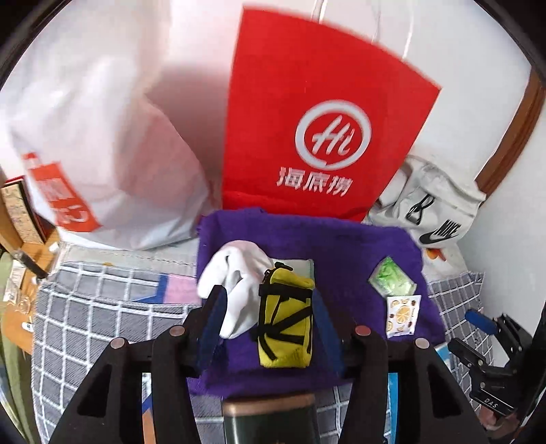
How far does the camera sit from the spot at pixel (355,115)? 17.3 cm
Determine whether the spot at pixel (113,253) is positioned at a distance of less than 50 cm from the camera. Yes
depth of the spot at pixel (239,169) 23.3 cm
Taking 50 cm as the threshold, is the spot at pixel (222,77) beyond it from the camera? No
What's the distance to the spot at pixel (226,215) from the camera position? 25.7 cm
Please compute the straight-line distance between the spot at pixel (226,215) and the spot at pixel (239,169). 6.0 cm
